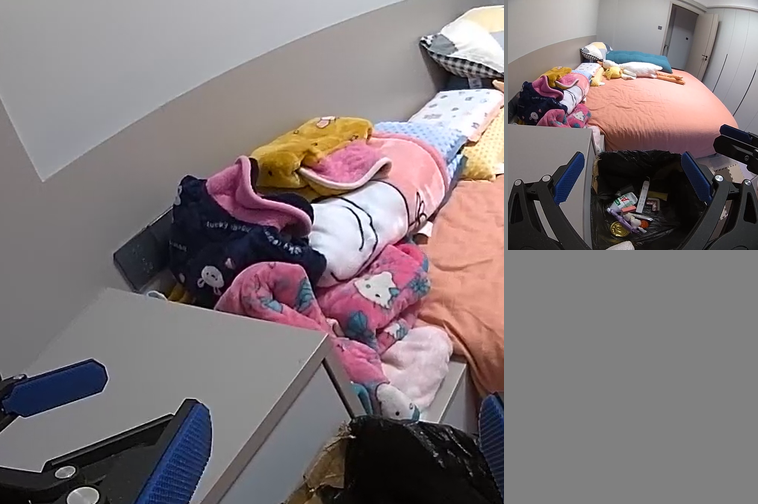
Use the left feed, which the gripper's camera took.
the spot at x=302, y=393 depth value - 41 cm.
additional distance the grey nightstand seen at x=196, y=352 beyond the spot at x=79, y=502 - 42 cm.
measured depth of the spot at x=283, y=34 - 105 cm.
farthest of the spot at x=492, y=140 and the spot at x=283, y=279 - The spot at x=492, y=140.
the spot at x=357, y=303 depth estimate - 72 cm.
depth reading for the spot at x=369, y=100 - 132 cm.
